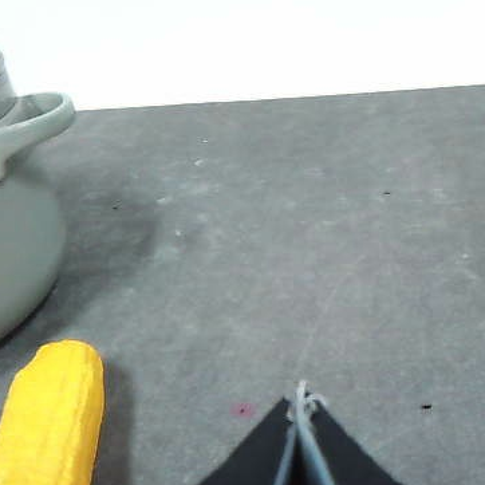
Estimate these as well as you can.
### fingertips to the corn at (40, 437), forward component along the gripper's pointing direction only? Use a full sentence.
The gripper's remaining advance to be level with the corn at (40, 437) is 9.7 cm.

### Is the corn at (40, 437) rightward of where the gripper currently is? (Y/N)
N

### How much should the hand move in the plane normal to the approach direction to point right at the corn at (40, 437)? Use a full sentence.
In the tool frame, pointing the fingers straight at the corn at (40, 437) calls for a shift of 10.4 cm to the left and 6.6 cm down.

